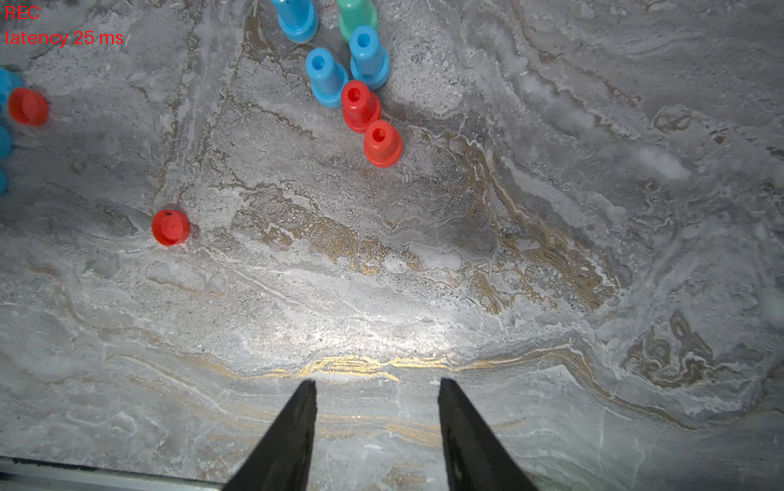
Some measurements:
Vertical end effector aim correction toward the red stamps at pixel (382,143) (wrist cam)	Up.
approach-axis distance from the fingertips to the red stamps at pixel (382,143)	104 mm.
